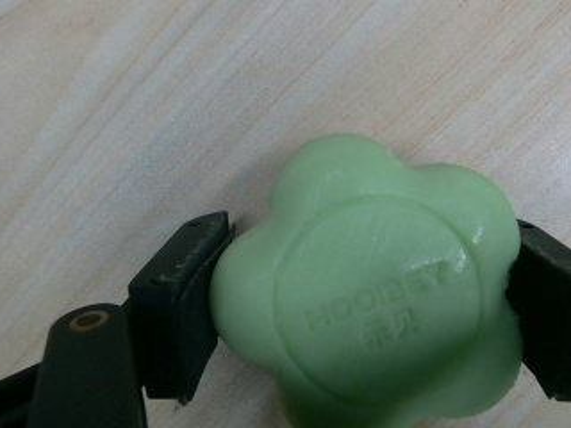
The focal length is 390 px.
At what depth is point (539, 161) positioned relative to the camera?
100 millimetres

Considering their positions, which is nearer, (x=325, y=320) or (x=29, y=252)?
(x=325, y=320)

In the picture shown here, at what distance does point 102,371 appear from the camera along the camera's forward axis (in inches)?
2.26

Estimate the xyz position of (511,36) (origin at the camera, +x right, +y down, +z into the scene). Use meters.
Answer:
(0.062, -0.049, 0.100)

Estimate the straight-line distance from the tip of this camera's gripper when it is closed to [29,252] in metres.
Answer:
0.09

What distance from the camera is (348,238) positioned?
63 millimetres

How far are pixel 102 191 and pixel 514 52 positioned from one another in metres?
0.12

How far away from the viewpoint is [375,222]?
0.204 ft

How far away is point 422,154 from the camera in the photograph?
0.338 ft

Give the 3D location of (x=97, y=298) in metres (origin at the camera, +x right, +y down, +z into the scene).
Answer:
(-0.052, 0.024, 0.112)

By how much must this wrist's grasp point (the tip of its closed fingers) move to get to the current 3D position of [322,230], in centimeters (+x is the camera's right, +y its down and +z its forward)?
(-1.4, -0.5, -4.8)

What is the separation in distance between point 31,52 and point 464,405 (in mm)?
137

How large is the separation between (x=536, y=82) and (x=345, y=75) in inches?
2.07

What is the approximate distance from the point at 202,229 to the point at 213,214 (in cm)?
1.8

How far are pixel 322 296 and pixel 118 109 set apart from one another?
0.08m

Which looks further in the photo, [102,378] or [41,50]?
[41,50]

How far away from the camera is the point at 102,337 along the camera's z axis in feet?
0.21

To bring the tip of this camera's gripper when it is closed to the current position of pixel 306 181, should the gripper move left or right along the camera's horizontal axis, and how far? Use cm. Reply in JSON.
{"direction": "left", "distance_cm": 1.7}

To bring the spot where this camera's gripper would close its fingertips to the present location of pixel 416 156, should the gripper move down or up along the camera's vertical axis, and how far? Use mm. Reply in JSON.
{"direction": "up", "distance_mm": 23}

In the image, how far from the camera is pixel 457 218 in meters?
0.06

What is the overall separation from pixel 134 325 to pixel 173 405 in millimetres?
48

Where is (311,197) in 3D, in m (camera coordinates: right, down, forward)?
(0.004, -0.003, 0.065)

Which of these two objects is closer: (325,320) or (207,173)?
(325,320)

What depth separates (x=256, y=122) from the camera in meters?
0.11

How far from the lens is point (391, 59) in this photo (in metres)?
0.10
